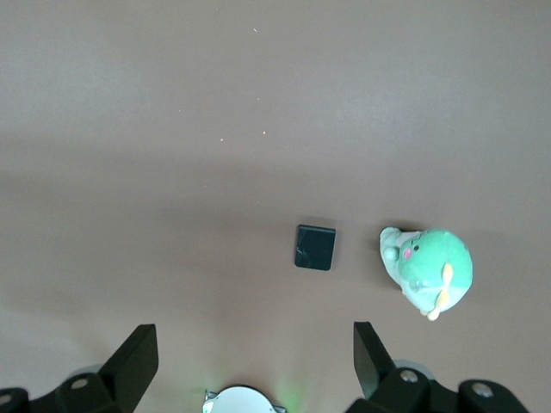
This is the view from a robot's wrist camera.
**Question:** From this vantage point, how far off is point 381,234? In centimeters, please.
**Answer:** 62.3

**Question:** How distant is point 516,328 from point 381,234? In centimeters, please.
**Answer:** 32.4

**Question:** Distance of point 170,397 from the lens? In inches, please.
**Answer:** 31.1

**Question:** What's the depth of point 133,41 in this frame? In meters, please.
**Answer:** 0.618

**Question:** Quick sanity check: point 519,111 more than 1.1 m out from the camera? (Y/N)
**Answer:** N.

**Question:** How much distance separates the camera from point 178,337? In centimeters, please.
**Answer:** 74.8

